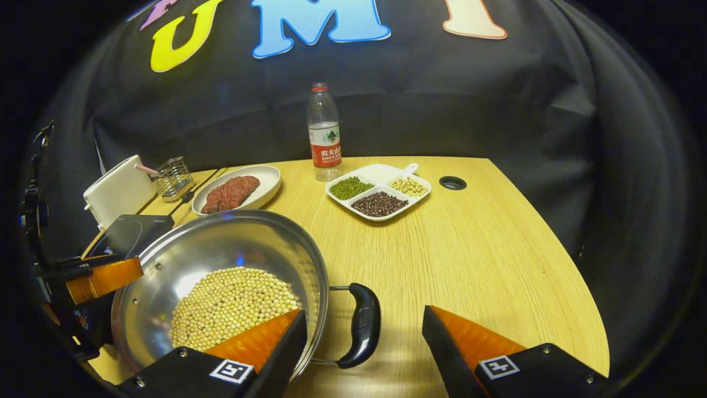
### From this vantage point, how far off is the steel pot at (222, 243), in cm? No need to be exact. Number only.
26

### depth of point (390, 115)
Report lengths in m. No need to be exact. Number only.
0.50

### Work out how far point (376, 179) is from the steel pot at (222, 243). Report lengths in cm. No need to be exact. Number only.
29

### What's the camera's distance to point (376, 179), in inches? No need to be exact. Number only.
17

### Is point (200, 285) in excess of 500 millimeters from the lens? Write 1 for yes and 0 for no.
0

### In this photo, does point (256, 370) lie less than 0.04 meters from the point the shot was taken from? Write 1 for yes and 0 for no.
0

